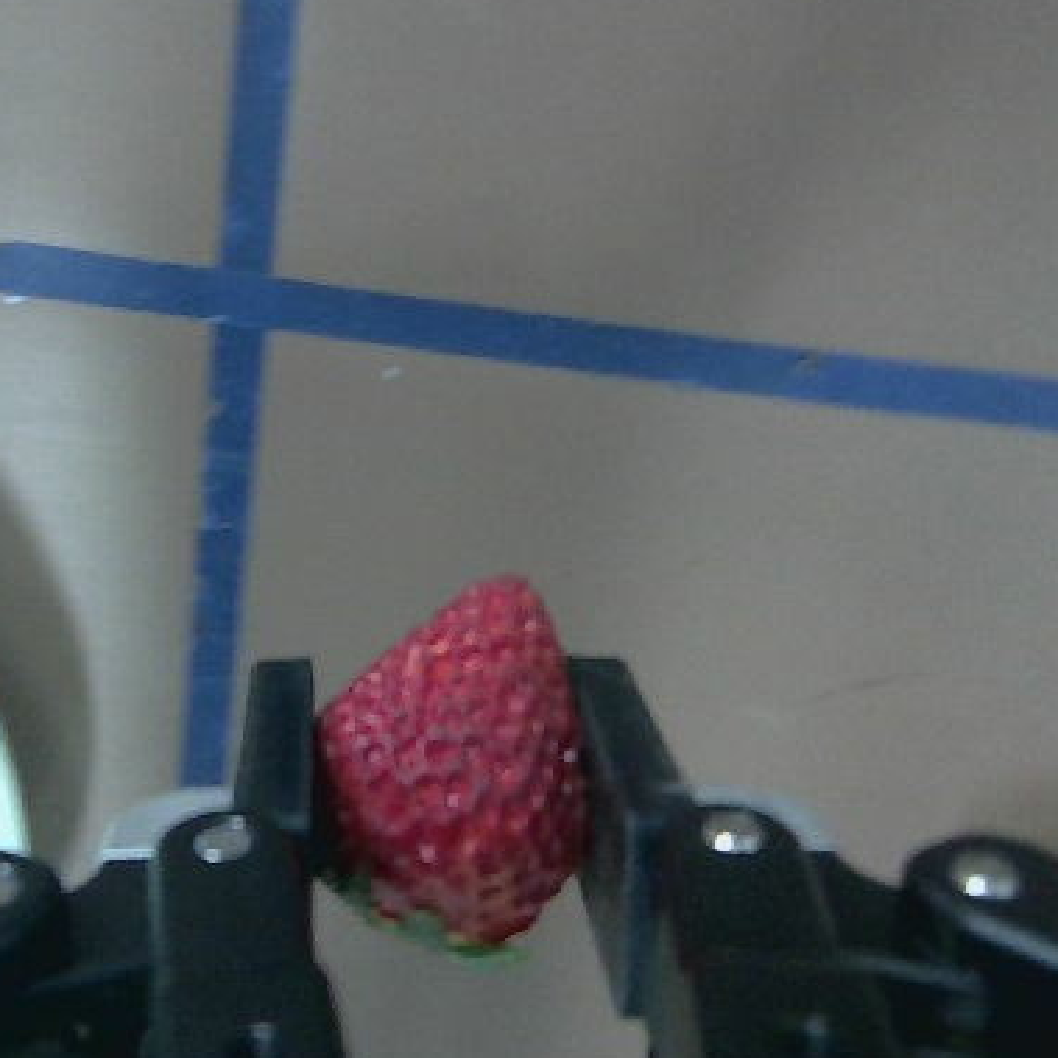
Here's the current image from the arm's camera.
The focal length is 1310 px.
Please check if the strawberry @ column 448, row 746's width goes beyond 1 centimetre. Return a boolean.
True
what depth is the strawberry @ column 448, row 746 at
About 5.0 inches
